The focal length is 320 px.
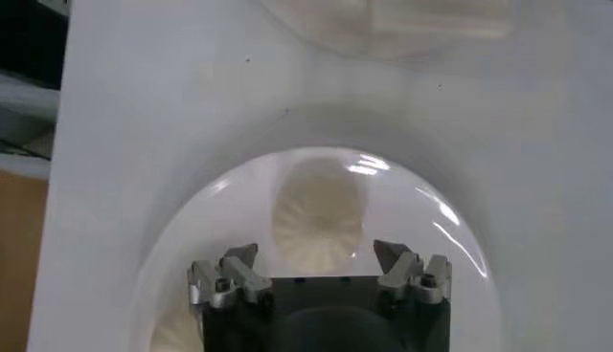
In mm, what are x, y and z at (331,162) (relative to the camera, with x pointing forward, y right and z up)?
(274, 20, 17)

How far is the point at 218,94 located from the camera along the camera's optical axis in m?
0.29

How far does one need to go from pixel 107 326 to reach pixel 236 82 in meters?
0.24

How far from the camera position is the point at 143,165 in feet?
0.92

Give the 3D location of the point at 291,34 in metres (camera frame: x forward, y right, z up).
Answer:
(0.302, -0.016, 0.141)

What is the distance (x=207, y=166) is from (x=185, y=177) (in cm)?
2.2

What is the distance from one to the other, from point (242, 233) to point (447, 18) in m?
0.29

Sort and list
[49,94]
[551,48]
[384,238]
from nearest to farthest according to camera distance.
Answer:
[384,238], [551,48], [49,94]

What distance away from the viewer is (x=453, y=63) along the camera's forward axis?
31.7 centimetres

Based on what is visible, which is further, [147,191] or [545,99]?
[545,99]

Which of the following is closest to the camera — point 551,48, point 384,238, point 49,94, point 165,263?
point 165,263

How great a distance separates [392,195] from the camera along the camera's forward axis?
0.28 meters

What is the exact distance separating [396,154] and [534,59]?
183 millimetres

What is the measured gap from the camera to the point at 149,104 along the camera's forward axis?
0.934ft

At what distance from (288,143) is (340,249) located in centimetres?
10.8

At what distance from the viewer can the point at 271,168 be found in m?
0.27

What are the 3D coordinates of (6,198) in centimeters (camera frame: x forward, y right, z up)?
(92.8, -89.8, -5.0)

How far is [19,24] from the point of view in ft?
2.09

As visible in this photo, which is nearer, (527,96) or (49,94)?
(527,96)

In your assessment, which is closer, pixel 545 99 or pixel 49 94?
pixel 545 99

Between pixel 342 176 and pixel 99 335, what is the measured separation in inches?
9.85

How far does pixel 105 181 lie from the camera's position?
0.909 ft

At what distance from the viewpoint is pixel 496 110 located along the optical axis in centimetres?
31.8
